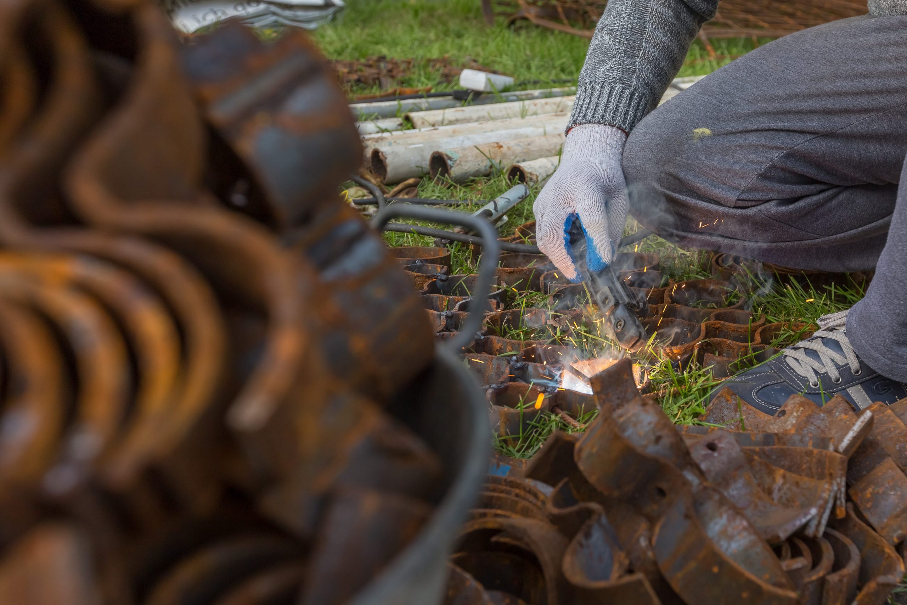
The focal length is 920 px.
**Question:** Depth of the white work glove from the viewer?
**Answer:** 31.4 inches

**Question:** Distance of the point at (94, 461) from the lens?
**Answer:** 14.3 inches

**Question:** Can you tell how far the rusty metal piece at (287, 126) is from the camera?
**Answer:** 16.5 inches

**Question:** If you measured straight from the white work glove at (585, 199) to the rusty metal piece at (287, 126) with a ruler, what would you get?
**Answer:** 16.7 inches

